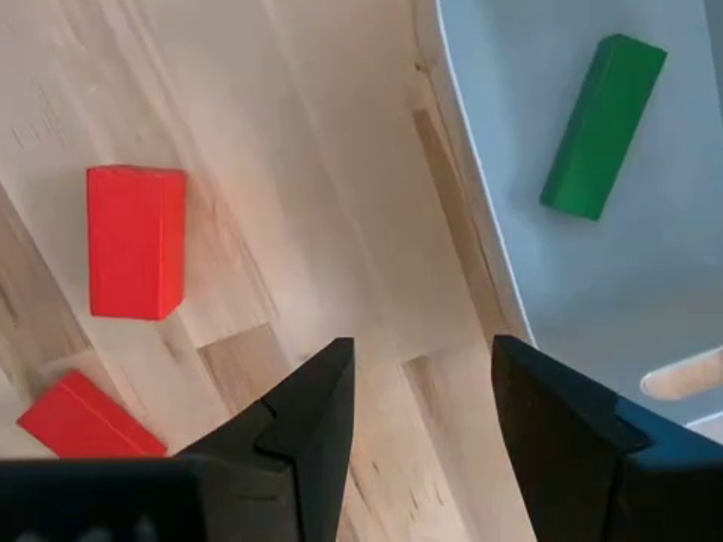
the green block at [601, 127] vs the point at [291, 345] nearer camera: green block at [601, 127]
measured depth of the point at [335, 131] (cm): 21.9
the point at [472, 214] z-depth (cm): 23.0
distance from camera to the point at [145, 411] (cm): 24.7
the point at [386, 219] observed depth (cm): 23.0
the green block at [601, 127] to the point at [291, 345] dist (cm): 17.4
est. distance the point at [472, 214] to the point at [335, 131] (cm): 7.4
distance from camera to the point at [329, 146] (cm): 22.1
